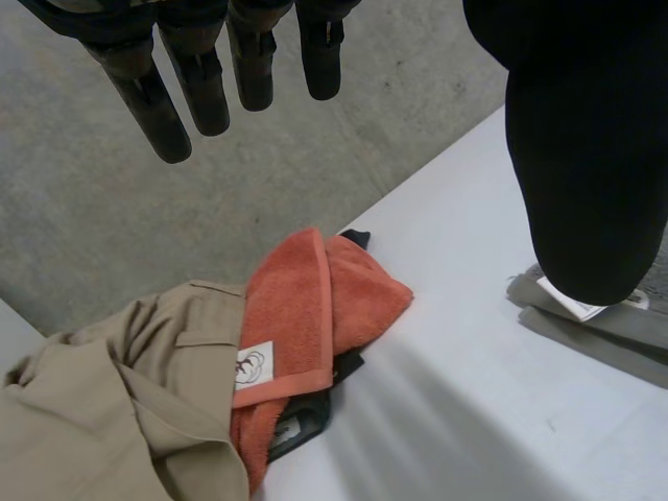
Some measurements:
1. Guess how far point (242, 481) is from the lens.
0.271 metres
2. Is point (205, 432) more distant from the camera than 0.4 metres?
no
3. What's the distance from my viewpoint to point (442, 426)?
0.258 metres
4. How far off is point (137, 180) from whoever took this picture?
0.610 metres
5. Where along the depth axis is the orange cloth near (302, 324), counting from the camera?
0.349 metres
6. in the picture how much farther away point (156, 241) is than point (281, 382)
0.325 metres
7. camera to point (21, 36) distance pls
0.536 metres
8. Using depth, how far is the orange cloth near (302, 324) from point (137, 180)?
0.411 metres
